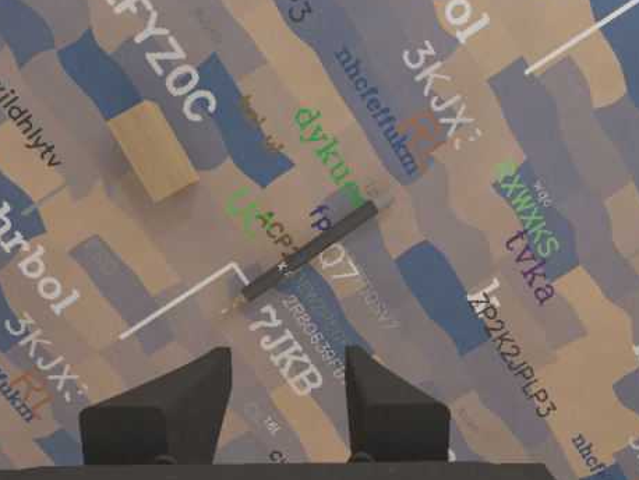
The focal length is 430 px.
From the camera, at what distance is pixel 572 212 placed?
260 mm

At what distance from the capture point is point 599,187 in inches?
10.12

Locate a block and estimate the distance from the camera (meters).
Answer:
(154, 150), 0.235 meters

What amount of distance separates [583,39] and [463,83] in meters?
0.071

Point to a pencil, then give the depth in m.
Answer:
(313, 249), 0.254 m

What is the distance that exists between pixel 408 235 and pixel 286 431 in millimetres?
152

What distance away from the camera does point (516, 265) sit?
0.873 feet

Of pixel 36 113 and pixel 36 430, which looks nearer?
pixel 36 113

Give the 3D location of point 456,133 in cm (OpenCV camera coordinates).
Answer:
(8.0, -6.3, 25.0)

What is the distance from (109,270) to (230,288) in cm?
7.5

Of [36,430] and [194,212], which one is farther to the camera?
[36,430]

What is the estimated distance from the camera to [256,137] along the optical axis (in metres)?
0.250

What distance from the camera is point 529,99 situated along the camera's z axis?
0.247m

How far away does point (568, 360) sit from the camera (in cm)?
27.9

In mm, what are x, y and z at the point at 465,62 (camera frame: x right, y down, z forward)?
(83, -101, 242)

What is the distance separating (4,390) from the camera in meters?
0.280

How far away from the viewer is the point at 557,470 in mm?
295

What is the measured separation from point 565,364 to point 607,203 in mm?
106
